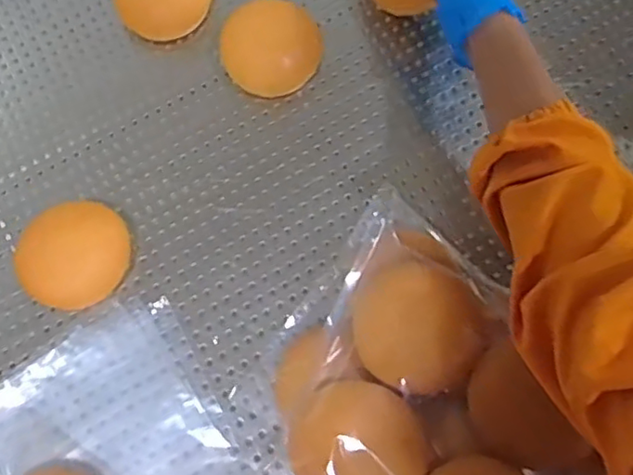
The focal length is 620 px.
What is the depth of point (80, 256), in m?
0.543
